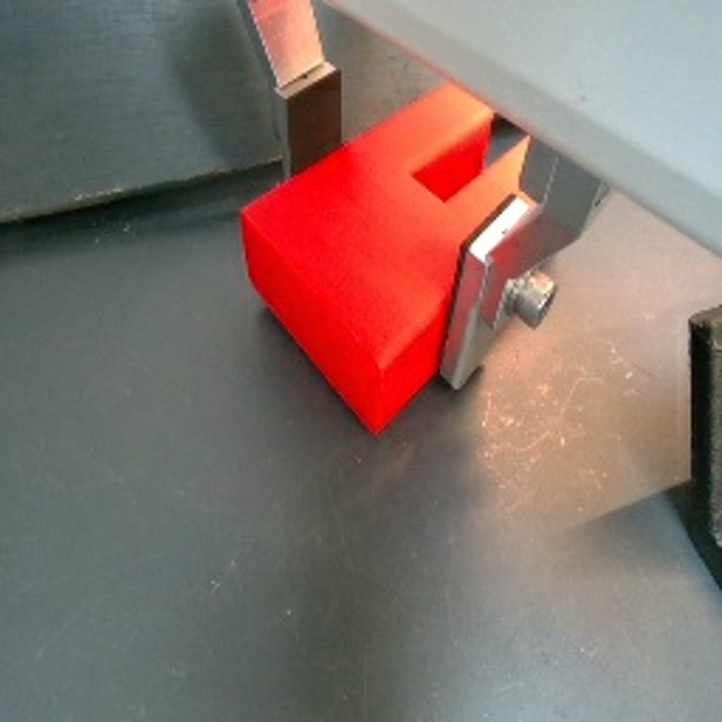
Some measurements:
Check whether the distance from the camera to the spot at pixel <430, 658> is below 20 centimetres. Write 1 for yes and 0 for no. 1
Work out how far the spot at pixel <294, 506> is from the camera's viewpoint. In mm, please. around 118 millimetres
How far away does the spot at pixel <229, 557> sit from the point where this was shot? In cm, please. around 11.1 centimetres
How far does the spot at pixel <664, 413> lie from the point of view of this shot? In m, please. around 0.133 metres
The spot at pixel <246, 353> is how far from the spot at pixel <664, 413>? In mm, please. around 130 millimetres
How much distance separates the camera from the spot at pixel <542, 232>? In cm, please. around 10.5 centimetres
